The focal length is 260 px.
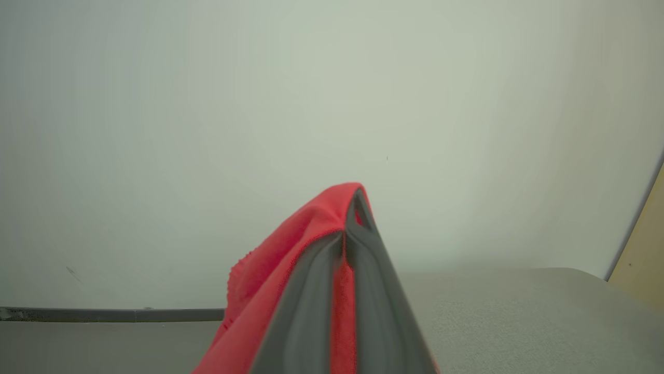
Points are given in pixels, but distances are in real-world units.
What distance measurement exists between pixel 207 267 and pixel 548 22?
1.28 m

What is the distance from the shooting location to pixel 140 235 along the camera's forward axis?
2.447ft

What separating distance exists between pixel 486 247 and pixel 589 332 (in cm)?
46.9

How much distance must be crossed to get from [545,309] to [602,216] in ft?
2.56

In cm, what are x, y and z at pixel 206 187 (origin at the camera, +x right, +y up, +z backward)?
(-36.5, 5.7, -73.7)

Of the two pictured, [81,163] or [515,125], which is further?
[515,125]

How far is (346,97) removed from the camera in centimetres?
71.6

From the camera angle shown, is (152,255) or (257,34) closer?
(257,34)

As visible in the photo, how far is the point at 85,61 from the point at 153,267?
22.95 inches

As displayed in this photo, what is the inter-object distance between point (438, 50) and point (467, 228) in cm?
58.6

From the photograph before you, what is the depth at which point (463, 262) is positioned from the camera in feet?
3.15

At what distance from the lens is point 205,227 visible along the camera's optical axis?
77.3cm

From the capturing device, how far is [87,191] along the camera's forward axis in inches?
26.87

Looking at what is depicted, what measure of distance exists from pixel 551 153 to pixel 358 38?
764 millimetres

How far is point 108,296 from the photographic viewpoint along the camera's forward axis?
0.79 meters

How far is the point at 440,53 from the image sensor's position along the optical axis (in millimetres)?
707

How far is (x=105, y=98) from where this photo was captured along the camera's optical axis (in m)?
0.62

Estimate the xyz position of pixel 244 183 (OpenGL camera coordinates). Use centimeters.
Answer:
(-26.1, 6.9, -75.2)

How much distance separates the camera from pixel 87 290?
76.7cm

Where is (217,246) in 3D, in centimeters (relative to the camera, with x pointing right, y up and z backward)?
(-36.3, -12.4, -79.9)

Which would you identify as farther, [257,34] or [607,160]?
[607,160]
